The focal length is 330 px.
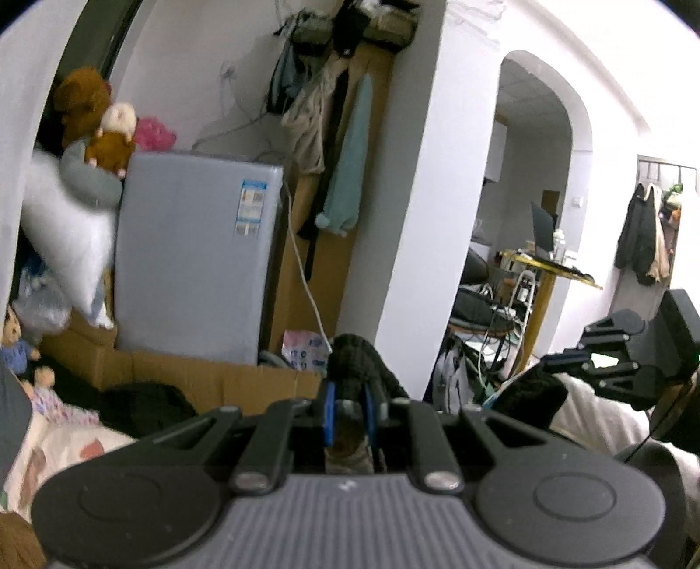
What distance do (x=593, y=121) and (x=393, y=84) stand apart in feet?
7.210

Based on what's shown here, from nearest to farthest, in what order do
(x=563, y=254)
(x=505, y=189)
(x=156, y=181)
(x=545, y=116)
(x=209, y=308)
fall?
1. (x=156, y=181)
2. (x=209, y=308)
3. (x=563, y=254)
4. (x=545, y=116)
5. (x=505, y=189)

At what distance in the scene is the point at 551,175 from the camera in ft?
9.694

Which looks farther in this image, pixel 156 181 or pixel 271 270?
pixel 271 270

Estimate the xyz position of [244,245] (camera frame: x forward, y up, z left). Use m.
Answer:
(0.820, 0.160, 0.271)

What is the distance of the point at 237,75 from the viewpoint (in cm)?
102.5

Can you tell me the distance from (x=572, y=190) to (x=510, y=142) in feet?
5.982

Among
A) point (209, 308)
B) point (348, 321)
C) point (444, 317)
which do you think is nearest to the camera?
point (209, 308)

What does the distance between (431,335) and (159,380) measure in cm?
82.4

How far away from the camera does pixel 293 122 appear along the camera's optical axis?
876 mm

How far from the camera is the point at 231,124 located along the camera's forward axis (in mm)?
1085

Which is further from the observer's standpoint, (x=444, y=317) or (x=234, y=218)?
(x=444, y=317)

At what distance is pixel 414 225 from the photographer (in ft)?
2.767

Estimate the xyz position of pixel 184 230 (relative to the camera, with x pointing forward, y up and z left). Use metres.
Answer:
(0.758, 0.200, 0.425)

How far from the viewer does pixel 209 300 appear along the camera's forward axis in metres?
0.833

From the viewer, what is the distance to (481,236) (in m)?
3.515

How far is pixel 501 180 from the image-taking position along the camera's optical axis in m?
3.435

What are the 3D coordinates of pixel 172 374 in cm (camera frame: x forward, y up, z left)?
(82.6, -19.7, 50.2)

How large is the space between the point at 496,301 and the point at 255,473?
1320 millimetres

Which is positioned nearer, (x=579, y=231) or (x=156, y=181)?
(x=156, y=181)

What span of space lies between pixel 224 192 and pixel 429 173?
0.547 m

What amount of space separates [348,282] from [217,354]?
52.4 cm

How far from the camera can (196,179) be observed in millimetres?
724
